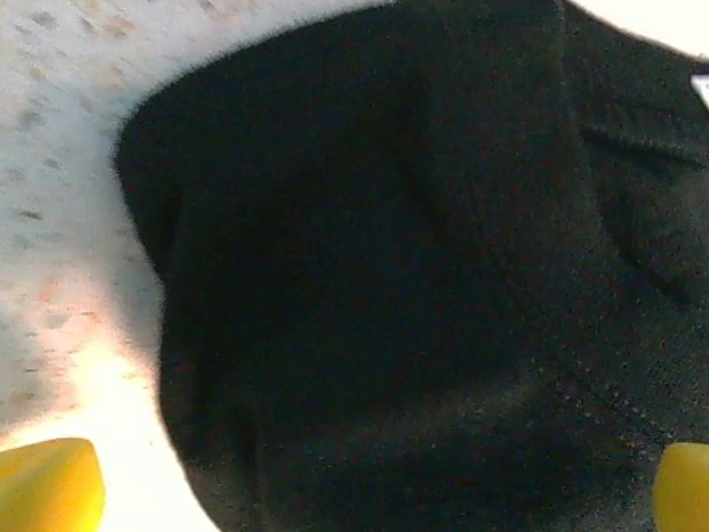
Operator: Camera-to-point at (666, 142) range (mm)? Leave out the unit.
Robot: 139
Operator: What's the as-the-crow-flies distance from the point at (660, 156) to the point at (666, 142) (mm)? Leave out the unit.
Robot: 4
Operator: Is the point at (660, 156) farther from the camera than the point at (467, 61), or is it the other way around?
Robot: point at (660, 156)
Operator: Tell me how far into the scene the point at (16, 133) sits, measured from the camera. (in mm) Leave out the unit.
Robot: 97
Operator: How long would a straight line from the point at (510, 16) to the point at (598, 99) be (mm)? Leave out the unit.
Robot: 30
